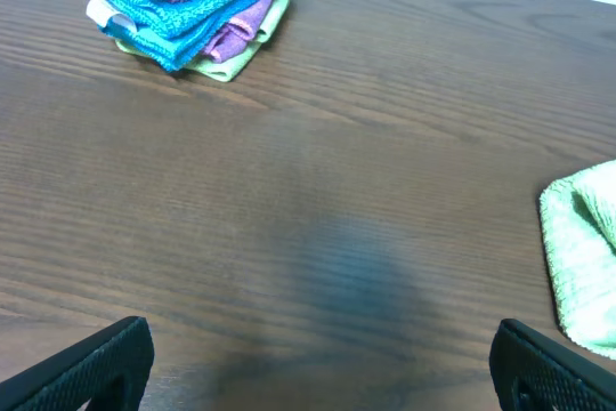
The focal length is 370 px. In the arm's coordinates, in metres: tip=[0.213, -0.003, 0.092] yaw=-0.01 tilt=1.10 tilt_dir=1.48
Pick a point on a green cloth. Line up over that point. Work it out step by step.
Green cloth: at (608, 207)
Spot straight below the gripper: (283, 402)
Offset right in the picture ~ 0.219 m
Offset up in the picture ~ 0.123 m
Picture right, in the arm's axes = (cos(yaw), sin(yaw)) = (cos(-0.01), sin(-0.01)) = (1.000, -0.010)
Picture up, in the arm's axes = (-sin(yaw), cos(yaw)) = (0.010, 1.000)
Move = offset right * picture right + offset up * picture up = 0.219 * (1.000, -0.010) + 0.123 * (0.010, 1.000) = (0.220, 0.121) m
Goal = tip + move = (0.213, -0.003) + (0.220, 0.121) = (0.433, 0.118) m
Length of the move = sqrt(0.220**2 + 0.121**2) = 0.251 m
Lined up to begin with (within 0.02 m)? 0.251 >= 0.02, so no
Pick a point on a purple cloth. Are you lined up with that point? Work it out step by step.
Purple cloth: at (226, 46)
Spot straight below the gripper: (283, 402)
Offset right in the picture ~ -0.062 m
Offset up in the picture ~ 0.246 m
Picture right, in the arm's axes = (cos(yaw), sin(yaw)) = (cos(-0.01), sin(-0.01)) = (1.000, -0.010)
Picture up, in the arm's axes = (-sin(yaw), cos(yaw)) = (0.010, 1.000)
Move = offset right * picture right + offset up * picture up = -0.062 * (1.000, -0.010) + 0.246 * (0.010, 1.000) = (-0.060, 0.247) m
Goal = tip + move = (0.213, -0.003) + (-0.060, 0.247) = (0.153, 0.244) m
Length of the move = sqrt((-0.060)**2 + 0.247**2) = 0.254 m
Lined up (within 0.02 m)? 0.254 >= 0.02, so no
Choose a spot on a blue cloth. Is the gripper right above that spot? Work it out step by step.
Blue cloth: at (172, 51)
Spot straight below the gripper: (283, 402)
Offset right in the picture ~ -0.094 m
Offset up in the picture ~ 0.212 m
Picture right, in the arm's axes = (cos(yaw), sin(yaw)) = (cos(-0.01), sin(-0.01)) = (1.000, -0.010)
Picture up, in the arm's axes = (-sin(yaw), cos(yaw)) = (0.010, 1.000)
Move = offset right * picture right + offset up * picture up = -0.094 * (1.000, -0.010) + 0.212 * (0.010, 1.000) = (-0.092, 0.213) m
Goal = tip + move = (0.213, -0.003) + (-0.092, 0.213) = (0.121, 0.210) m
Length of the move = sqrt((-0.092)**2 + 0.213**2) = 0.232 m
Lined up (within 0.02 m)? 0.232 >= 0.02, so no
